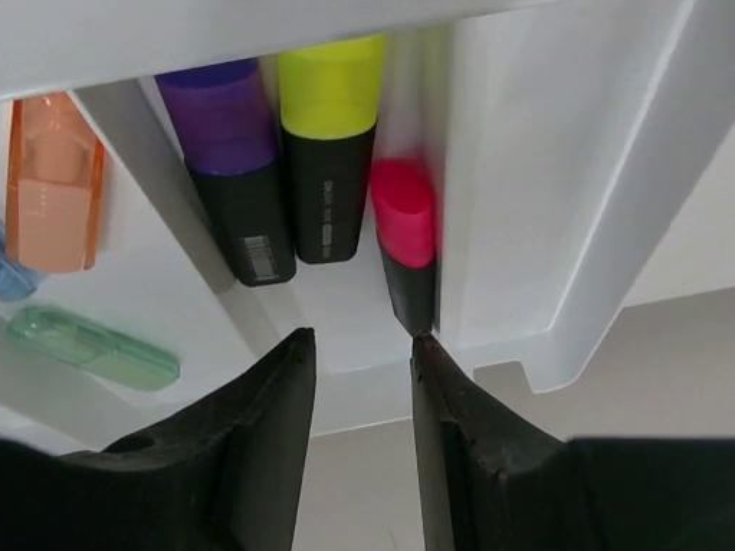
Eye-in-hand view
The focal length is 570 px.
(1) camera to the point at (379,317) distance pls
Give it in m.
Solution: 0.293 metres
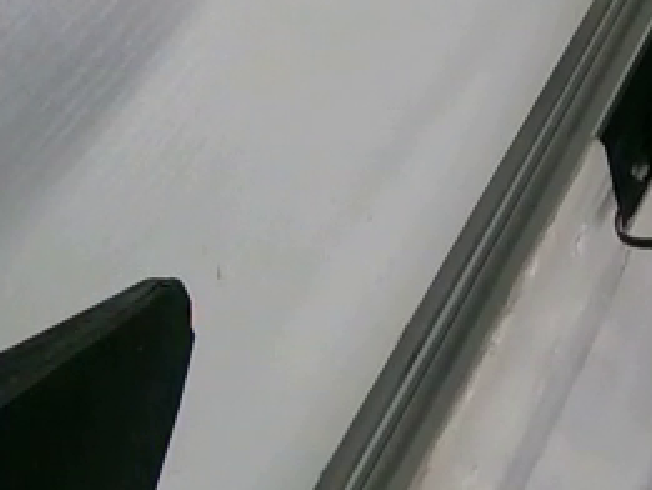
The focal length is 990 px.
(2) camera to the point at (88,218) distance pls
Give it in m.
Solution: 0.243 metres
